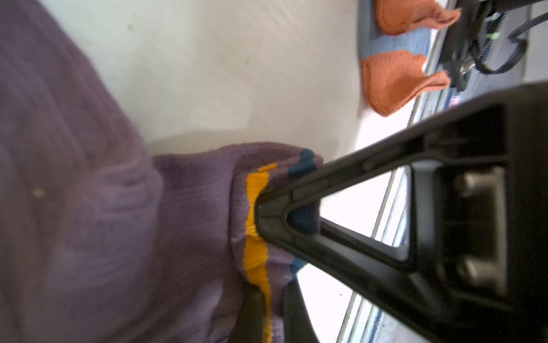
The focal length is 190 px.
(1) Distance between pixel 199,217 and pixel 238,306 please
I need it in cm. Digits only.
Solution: 4.6
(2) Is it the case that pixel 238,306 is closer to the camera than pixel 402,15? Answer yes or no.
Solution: yes
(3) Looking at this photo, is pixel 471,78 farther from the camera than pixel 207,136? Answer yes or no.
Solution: yes
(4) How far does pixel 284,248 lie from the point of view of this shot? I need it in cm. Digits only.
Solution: 7.6
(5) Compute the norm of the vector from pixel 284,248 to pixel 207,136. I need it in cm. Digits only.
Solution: 5.1
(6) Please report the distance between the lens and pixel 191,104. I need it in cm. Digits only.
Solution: 7.0
